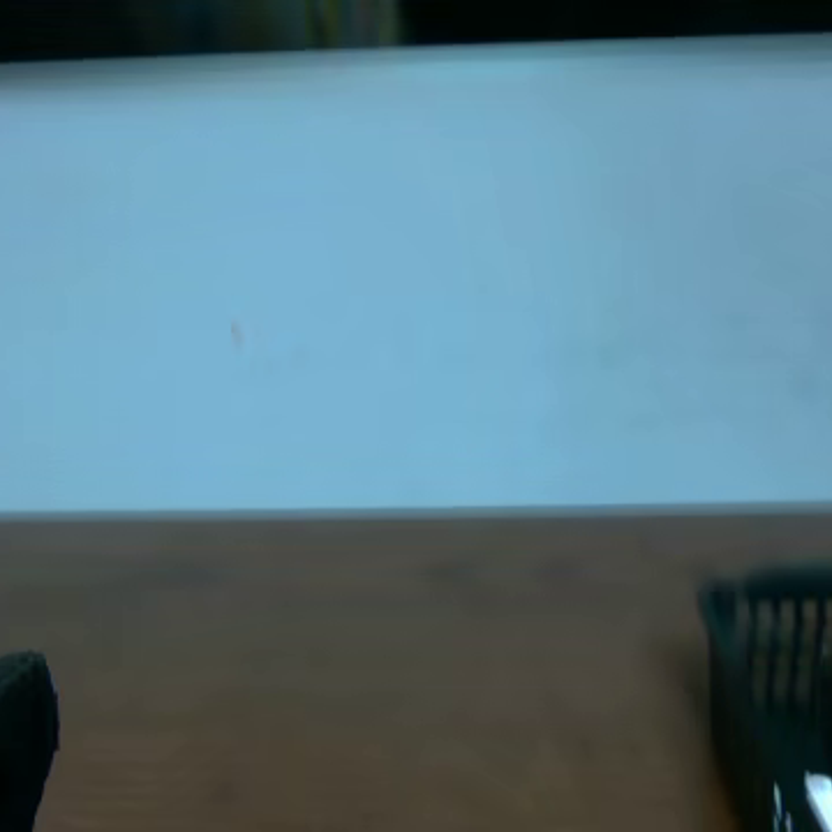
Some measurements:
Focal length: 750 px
The separation between the fingertips and the black basket at (789, 613) measures 0.365 meters.
